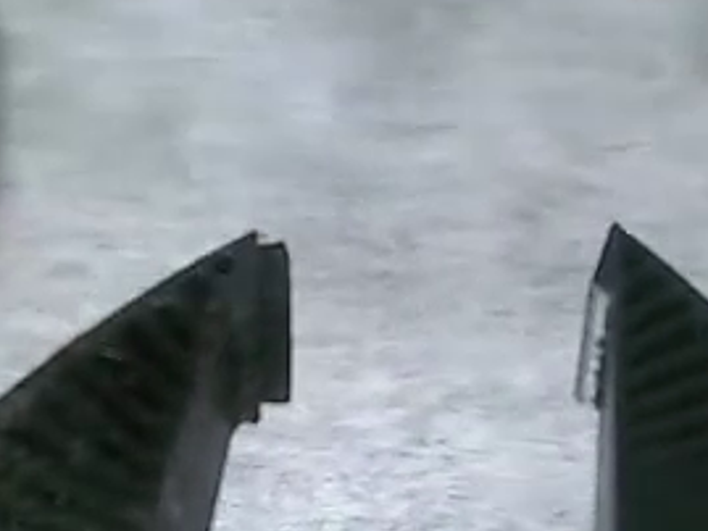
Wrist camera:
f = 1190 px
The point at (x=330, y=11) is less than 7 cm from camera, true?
no
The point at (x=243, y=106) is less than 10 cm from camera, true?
no
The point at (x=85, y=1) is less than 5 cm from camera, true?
no
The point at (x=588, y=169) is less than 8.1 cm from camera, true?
no
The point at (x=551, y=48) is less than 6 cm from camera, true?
no
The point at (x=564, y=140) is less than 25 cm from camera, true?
yes
